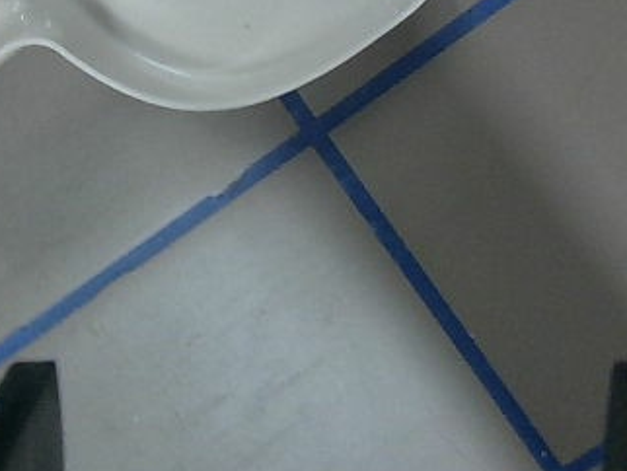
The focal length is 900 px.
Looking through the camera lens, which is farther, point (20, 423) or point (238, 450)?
point (238, 450)

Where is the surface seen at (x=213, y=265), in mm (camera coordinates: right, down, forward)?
(-54, 16, 479)

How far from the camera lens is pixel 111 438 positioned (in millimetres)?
488

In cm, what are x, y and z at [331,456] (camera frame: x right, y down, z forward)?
(0.9, 11.8, 49.3)

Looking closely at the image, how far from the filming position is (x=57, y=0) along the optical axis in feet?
1.499

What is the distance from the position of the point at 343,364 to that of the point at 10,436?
0.377 metres

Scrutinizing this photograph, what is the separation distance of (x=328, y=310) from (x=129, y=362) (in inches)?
4.34

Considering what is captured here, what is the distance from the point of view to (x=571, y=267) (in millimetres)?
487

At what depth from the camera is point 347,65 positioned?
47.1cm

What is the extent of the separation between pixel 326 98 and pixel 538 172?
118mm

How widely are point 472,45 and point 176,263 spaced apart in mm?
194

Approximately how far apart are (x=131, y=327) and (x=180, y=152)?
98mm

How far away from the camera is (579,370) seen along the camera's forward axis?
0.493 m

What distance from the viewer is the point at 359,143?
47.5 centimetres

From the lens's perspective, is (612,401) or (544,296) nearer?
(612,401)

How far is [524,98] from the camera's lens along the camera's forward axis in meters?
0.476

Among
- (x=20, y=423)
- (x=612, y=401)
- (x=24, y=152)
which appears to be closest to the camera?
(x=20, y=423)

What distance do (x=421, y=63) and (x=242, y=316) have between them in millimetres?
164

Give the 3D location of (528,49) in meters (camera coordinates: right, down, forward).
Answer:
(0.112, -0.098, 0.474)

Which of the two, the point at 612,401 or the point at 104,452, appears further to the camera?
the point at 104,452

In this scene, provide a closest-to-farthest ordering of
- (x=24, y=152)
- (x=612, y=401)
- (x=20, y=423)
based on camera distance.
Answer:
(x=20, y=423), (x=612, y=401), (x=24, y=152)

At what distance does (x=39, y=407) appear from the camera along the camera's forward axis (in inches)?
5.10

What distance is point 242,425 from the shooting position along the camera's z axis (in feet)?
1.606
